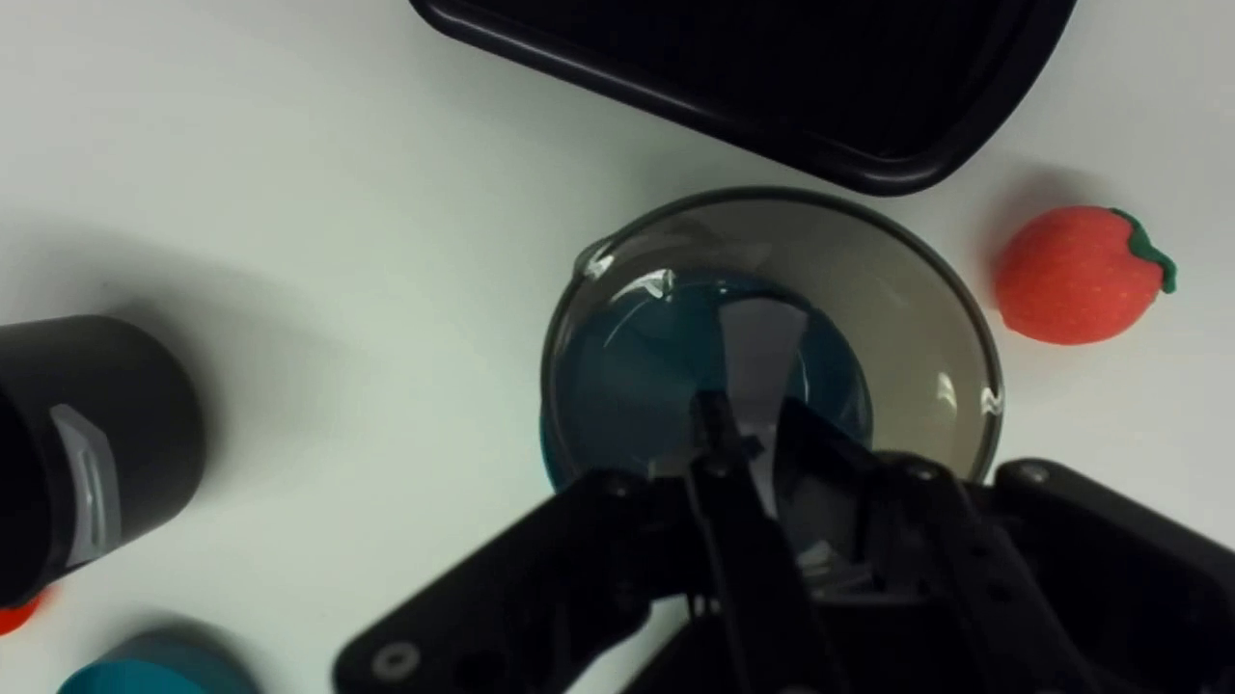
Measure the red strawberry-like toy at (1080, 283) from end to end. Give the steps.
True size ≈ 5.2 cm
Endpoints: (1029, 221), (1121, 333)
Size in pixels = √((1121 - 1029)² + (333 - 221)²) = 145 px
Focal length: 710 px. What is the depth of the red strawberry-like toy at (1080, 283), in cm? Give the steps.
Depth = focal length · true size / size in pixels = 710 · 5.2 / 145 = 25.5 cm
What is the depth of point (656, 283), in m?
0.187
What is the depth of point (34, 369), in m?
0.273
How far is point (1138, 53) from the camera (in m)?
0.276
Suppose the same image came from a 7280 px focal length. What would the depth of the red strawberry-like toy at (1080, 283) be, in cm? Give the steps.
Depth = focal length · true size / size in pixels = 7280 · 5.2 / 145 = 261.1 cm
